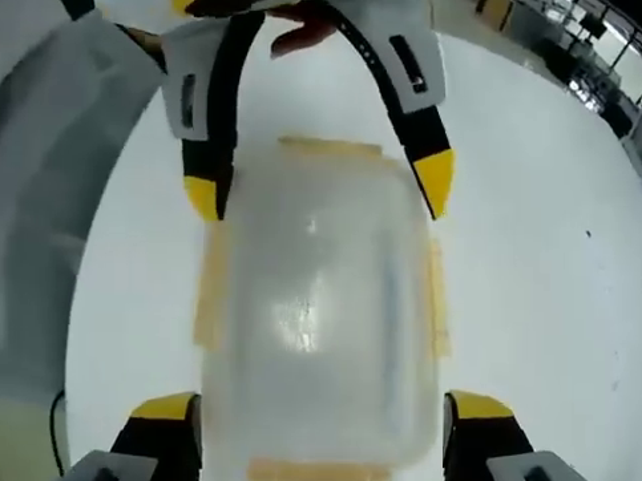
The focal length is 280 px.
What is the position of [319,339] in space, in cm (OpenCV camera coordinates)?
(-0.1, 6.5, 17.7)

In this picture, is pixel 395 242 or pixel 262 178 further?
pixel 262 178

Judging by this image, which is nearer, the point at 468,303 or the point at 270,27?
the point at 468,303

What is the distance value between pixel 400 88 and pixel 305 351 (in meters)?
0.159

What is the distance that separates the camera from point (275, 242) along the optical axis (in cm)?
20.5

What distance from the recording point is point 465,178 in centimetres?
26.2

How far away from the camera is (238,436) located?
0.151m

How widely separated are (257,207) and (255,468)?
0.649ft

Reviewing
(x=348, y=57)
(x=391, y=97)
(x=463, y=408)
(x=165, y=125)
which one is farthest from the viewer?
(x=348, y=57)

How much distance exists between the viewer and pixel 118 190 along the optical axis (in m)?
0.225

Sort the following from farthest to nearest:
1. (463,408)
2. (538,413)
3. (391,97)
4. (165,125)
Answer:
1. (165,125)
2. (538,413)
3. (391,97)
4. (463,408)

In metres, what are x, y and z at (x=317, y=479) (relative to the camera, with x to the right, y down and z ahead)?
(-0.003, 0.164, 0.143)

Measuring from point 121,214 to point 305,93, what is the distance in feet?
0.768

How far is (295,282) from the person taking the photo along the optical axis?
0.628 ft

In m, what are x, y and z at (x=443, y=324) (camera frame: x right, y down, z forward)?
(0.095, 0.064, 0.196)

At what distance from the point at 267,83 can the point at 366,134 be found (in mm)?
142

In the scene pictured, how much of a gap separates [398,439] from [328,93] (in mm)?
345

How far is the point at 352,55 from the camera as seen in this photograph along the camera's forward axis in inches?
13.76

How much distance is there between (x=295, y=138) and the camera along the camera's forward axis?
0.260 metres

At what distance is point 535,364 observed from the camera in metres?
0.185

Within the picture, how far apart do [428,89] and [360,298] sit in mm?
139

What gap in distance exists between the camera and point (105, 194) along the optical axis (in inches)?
8.75
